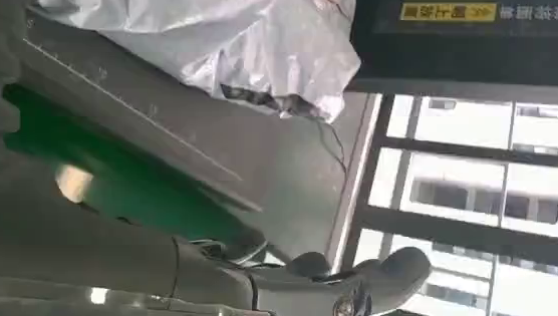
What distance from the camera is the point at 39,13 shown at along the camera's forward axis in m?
0.234

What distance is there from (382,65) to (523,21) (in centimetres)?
13.6

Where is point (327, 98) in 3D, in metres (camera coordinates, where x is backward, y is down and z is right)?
(-0.378, -0.052, 0.043)

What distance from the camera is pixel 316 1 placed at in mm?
333

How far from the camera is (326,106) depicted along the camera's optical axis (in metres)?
0.386

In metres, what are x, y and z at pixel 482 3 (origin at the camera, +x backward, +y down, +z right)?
(-0.408, -0.153, 0.200)

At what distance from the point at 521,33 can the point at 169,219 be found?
38.5 centimetres

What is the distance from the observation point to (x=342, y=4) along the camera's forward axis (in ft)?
1.221

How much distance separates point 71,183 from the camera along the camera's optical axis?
1.115ft

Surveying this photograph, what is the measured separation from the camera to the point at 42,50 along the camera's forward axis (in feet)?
0.799

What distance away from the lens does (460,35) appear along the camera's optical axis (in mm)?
406

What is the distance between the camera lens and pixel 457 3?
0.420 metres

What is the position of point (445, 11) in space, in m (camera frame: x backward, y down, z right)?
(-0.422, -0.148, 0.168)

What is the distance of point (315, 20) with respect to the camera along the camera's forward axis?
1.092 feet
